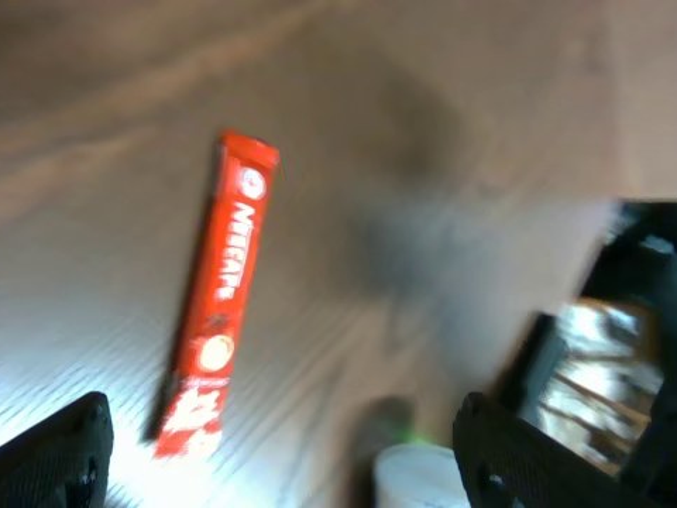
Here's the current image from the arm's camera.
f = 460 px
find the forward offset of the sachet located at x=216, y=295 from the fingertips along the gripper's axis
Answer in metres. 0.115 metres
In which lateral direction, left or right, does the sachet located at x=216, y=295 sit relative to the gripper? Left
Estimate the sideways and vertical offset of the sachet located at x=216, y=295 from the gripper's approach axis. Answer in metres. Left 0.030 metres, down 0.040 metres
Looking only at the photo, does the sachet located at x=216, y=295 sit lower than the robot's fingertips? No
